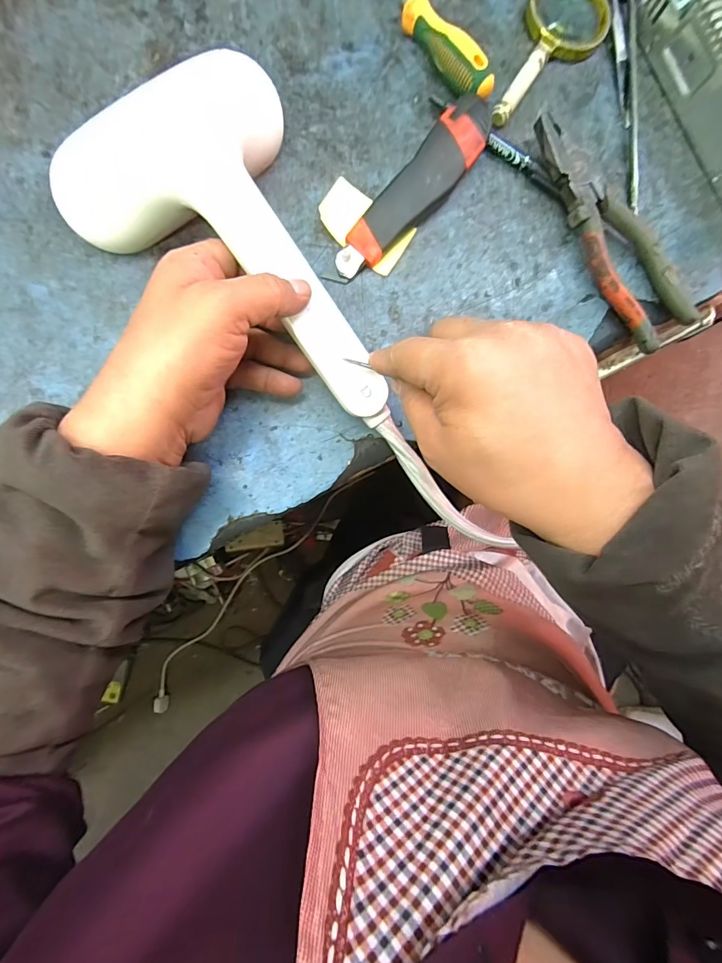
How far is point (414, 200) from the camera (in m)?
0.304
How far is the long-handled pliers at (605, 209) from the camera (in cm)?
33.9
